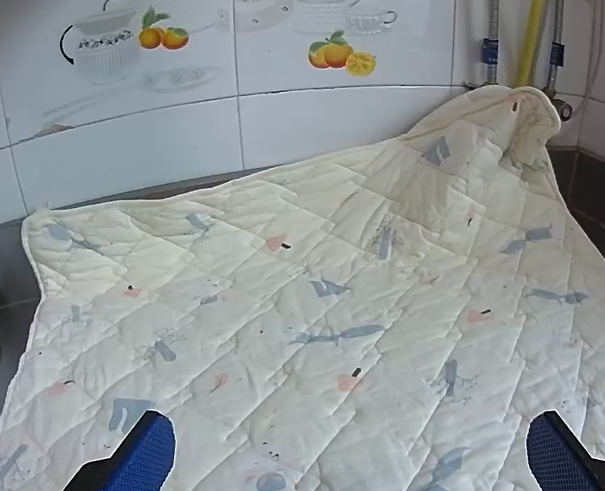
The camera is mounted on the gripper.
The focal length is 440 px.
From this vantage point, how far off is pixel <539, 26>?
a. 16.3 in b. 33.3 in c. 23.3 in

c. 23.3 in

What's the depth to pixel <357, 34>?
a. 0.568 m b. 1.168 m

a. 0.568 m

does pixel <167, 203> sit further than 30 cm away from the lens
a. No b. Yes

b. Yes

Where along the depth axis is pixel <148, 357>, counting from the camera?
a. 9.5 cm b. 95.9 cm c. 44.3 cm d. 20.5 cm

c. 44.3 cm

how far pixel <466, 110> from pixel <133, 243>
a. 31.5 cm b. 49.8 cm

b. 49.8 cm

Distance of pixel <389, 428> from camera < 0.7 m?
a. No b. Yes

b. Yes

